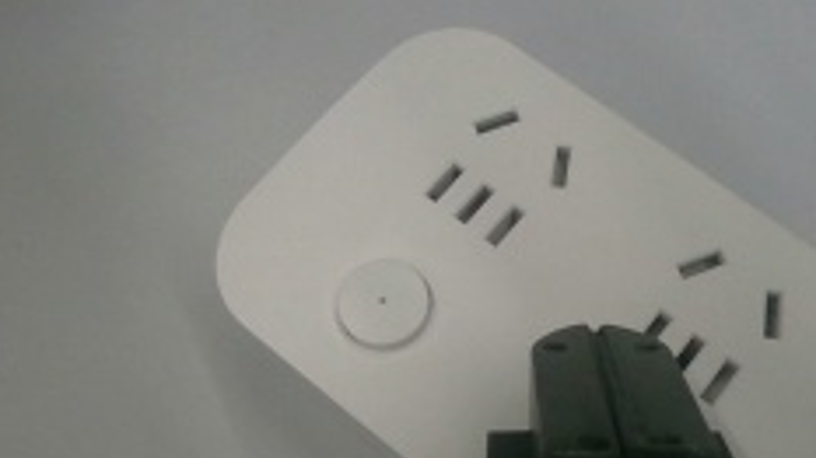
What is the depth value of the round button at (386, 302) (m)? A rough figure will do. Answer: The camera sees the round button at (386, 302) at a depth of 0.12 m.
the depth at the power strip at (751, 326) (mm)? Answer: The z-distance from the camera to the power strip at (751, 326) is 120 mm.
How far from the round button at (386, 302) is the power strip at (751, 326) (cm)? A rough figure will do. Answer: Taking depth into account, the power strip at (751, 326) and the round button at (386, 302) are 6 cm apart.
